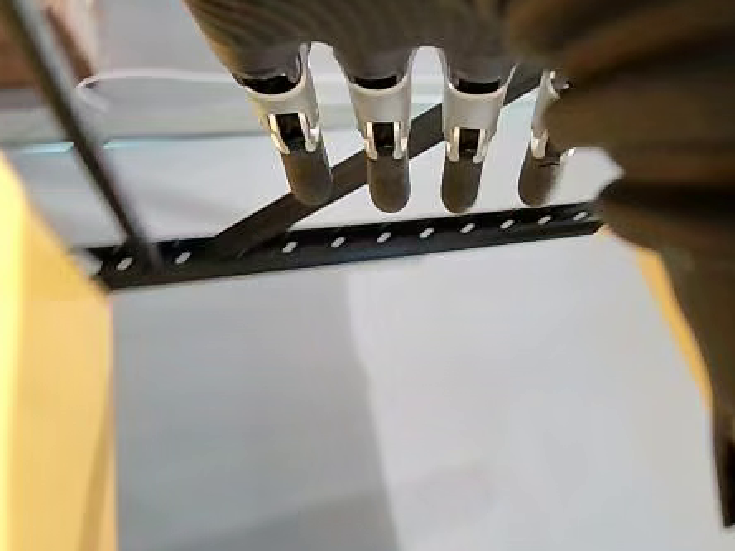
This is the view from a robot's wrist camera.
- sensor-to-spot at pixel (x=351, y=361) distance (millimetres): 782
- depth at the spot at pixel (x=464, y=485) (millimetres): 728
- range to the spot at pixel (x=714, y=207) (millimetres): 57
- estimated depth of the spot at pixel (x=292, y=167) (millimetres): 153
